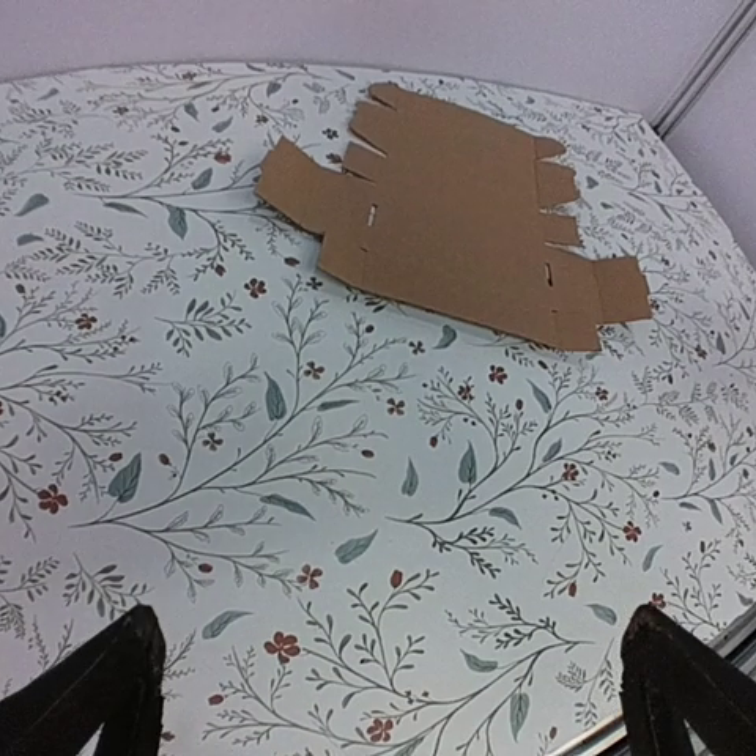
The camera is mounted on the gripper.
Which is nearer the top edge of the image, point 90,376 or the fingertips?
point 90,376
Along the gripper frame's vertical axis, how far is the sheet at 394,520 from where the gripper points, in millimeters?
143 down
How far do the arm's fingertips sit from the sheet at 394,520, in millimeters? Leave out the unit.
248
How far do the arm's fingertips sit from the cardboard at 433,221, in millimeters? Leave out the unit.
431
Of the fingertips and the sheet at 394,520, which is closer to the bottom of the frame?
the fingertips
